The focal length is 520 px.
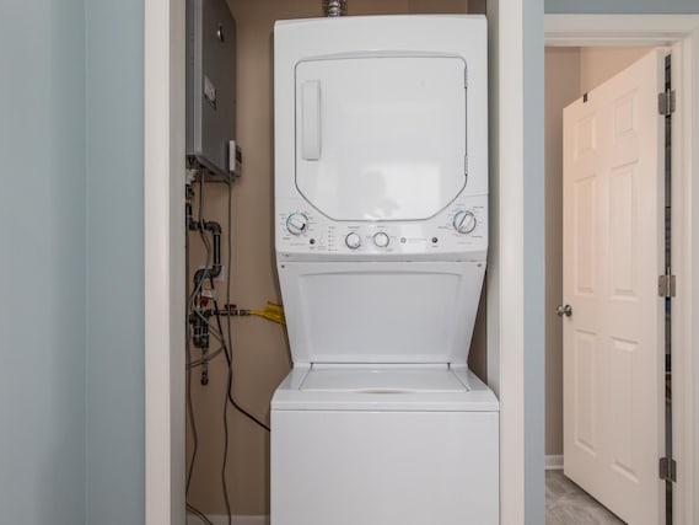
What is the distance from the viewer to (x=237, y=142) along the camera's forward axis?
2.17 m

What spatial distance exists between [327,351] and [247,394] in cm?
61

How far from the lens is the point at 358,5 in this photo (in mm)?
2190

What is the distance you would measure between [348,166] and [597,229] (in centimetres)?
177

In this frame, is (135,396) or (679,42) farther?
(679,42)

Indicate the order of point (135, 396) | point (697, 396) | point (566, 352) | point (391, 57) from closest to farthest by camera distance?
1. point (135, 396)
2. point (391, 57)
3. point (697, 396)
4. point (566, 352)

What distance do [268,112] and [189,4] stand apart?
1.85ft

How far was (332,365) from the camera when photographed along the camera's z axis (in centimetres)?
175

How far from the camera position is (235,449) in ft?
7.13

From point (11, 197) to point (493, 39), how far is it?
1.36 meters

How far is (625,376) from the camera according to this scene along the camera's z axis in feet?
8.06

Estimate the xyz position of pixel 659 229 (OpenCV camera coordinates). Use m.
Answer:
(1.34, -0.14, 2.24)

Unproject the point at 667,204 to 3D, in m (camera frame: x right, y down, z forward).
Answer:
(1.40, -0.25, 2.28)

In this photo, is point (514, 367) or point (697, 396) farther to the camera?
point (697, 396)

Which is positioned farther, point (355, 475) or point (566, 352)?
point (566, 352)

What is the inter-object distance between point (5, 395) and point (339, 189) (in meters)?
0.97

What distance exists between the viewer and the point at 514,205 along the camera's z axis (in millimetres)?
1366

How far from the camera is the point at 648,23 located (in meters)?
2.13

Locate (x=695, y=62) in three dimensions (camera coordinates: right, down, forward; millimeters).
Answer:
(1424, -823, 2126)

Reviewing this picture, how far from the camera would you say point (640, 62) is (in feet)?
7.78

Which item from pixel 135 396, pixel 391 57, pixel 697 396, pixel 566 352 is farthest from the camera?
pixel 566 352

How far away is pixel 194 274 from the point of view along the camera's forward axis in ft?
6.96

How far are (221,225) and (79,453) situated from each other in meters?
1.11
